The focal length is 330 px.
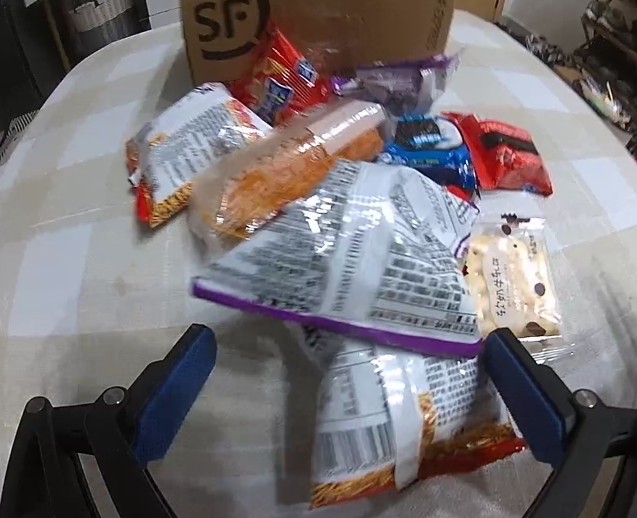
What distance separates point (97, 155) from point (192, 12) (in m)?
0.157

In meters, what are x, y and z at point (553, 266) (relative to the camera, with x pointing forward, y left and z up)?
(0.180, -0.158, -0.007)

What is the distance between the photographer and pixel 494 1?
4.977ft

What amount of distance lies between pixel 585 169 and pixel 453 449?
0.292 metres

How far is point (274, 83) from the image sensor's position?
0.217 meters

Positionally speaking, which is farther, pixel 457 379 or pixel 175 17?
pixel 175 17

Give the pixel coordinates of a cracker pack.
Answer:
(514, 279)

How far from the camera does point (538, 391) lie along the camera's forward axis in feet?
0.228

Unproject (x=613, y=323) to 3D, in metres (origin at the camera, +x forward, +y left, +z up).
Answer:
(0.154, -0.201, -0.050)

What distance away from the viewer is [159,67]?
0.329m

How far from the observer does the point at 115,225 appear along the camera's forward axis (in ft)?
0.693

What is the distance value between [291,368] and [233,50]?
0.262 m

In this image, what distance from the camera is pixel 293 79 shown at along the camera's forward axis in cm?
21.8

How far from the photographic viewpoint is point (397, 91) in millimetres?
226

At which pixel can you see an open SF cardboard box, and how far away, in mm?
(315, 10), 220 mm

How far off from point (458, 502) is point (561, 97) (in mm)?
448

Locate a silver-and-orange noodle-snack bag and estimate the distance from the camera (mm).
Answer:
[401,410], 93 mm

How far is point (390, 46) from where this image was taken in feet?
0.850

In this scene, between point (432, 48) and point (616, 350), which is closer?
point (616, 350)

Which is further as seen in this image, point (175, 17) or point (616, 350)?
point (175, 17)
